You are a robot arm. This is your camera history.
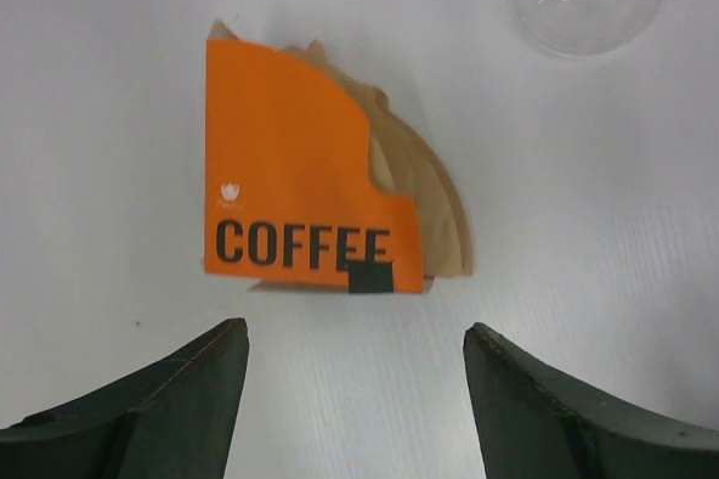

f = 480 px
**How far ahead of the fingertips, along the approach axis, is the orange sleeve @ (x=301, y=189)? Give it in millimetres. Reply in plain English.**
Around 112 mm forward.

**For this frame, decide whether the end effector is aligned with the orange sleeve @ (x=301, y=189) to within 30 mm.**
no

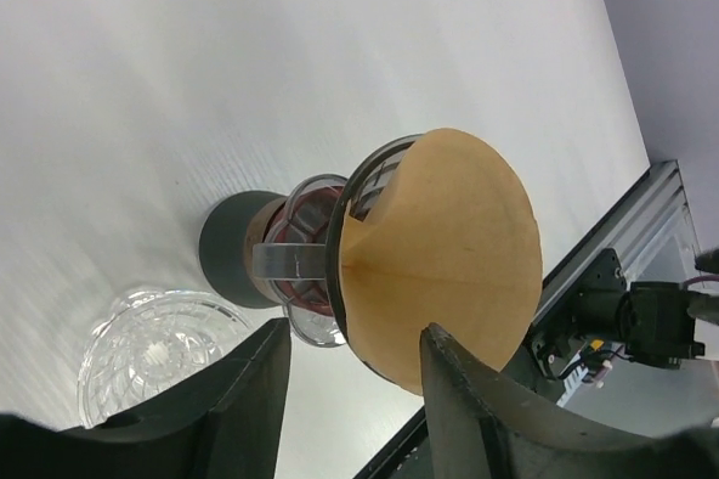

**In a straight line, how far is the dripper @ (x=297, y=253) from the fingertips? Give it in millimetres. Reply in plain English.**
The dripper @ (x=297, y=253) is 43 mm away.

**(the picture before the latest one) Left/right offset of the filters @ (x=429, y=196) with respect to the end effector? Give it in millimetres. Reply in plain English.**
Should be 43 mm to the right.

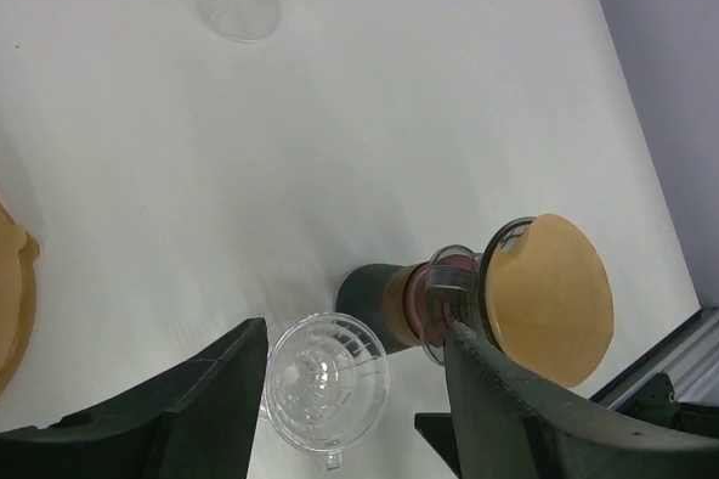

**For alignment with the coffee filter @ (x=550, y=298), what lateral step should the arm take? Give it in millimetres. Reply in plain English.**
Looks like 122 mm to the right.

